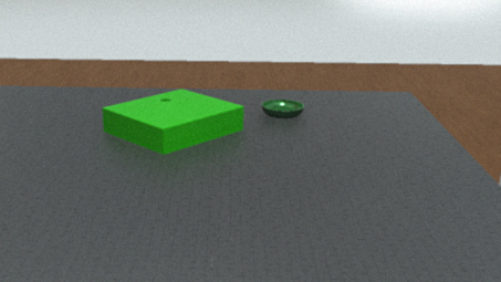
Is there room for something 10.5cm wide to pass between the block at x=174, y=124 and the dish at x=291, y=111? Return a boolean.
False

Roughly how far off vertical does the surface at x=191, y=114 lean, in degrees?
89

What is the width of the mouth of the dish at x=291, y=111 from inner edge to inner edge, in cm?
5.4

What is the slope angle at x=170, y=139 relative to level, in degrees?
90

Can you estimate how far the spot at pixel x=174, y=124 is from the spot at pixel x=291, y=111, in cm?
19.2

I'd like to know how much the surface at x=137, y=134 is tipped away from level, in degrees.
90

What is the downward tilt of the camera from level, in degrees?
19

